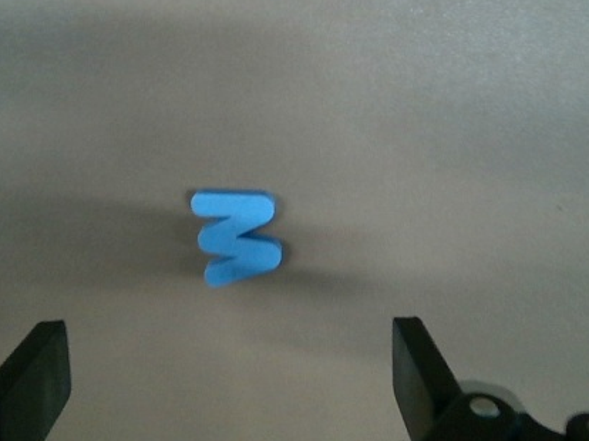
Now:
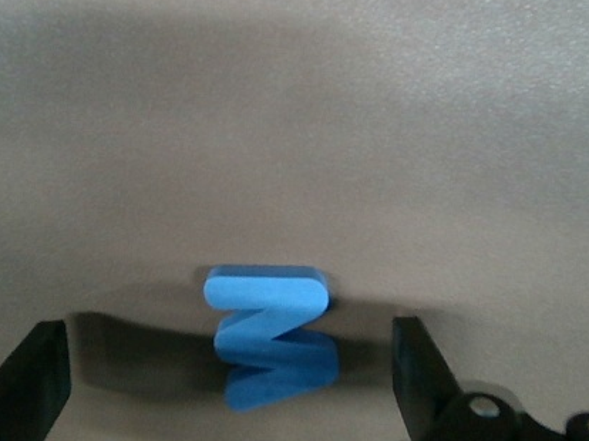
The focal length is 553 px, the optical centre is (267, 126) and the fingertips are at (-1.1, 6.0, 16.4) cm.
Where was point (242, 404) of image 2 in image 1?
[215, 281]
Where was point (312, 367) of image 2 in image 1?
[263, 257]
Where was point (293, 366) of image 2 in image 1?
[251, 255]
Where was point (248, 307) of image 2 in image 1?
[220, 215]
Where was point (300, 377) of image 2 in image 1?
[256, 263]
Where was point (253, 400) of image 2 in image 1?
[223, 279]
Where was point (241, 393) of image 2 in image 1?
[214, 274]
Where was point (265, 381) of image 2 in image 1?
[231, 266]
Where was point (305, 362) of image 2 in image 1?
[259, 253]
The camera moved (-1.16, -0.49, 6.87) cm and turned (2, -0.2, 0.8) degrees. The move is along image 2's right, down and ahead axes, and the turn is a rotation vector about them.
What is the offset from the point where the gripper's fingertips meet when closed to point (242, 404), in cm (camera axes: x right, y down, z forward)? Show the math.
Match in image 1: (215, 281)
Lens distortion: small
Without the rotation = (215, 281) rotated by (-2, 0.2, -0.8) degrees = (219, 303)
Disparity in y = 303 - 404 = -101 px
Pixels from centre = 303 - 126 = 177 px
Depth = (focal length × move down - pixels from centre × move ahead) / disparity = (553 × (-0.49) - 177 × 6.87) / (-101) = (-270.97 - 1215.99) / (-101) = -1486.96 / (-101) = 14.7 cm
Right of the camera = (x - centre x) × depth / focal length = (242 - 267) × 14.7 / 553 = -0.7 cm
Down from the camera = (y - centre y) × depth / focal length = (404 - 126) × 14.7 / 553 = 7.4 cm
Offset = (right, down, depth) - fingertips = (-0.7, 7.4, 14.7) - (-1.1, 6.0, 16.4) = (0.4, 1.4, -1.7) cm
Is that point where the fingertips would close? maybe
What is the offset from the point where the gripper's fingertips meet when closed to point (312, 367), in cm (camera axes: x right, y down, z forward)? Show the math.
Match in image 1: (263, 257)
Lens distortion: small
Without the rotation = (263, 257) rotated by (-2, 0.2, -0.8) degrees = (267, 278)
Disparity in y = 278 - 367 = -89 px
Pixels from centre = 278 - 126 = 152 px
Depth = (focal length × move down - pixels from centre × move ahead) / disparity = (553 × (-0.49) - 152 × 6.87) / (-89) = (-270.97 - 1044.24) / (-89) = -1315.21 / (-89) = 14.8 cm
Right of the camera = (x - centre x) × depth / focal length = (312 - 267) × 14.8 / 553 = 1.2 cm
Down from the camera = (y - centre y) × depth / focal length = (367 - 126) × 14.8 / 553 = 6.4 cm
Offset = (right, down, depth) - fingertips = (1.2, 6.4, 14.8) - (-1.1, 6.0, 16.4) = (2.3, 0.4, -1.6) cm
Is that point where the fingertips would close? maybe
